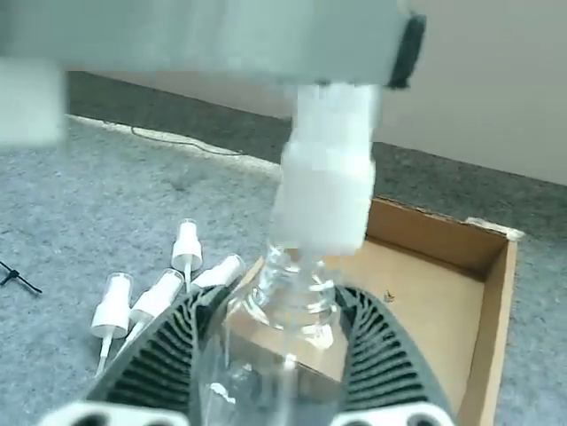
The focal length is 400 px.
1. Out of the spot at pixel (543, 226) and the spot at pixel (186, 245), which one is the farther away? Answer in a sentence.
The spot at pixel (543, 226) is the farther one.
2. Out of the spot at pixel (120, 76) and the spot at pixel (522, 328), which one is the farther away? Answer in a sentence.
The spot at pixel (120, 76) is the farther one.
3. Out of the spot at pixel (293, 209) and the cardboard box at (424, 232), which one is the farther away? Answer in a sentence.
The cardboard box at (424, 232) is the farther one.
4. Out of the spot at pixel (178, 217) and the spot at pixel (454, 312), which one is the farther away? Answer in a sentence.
The spot at pixel (178, 217) is the farther one.
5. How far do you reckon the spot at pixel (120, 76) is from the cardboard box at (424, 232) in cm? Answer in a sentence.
It's about 51.3 cm.
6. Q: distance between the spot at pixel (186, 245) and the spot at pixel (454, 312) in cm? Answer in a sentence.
It's about 20.3 cm.
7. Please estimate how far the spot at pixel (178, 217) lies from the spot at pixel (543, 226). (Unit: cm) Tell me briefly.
Roughly 32.8 cm.
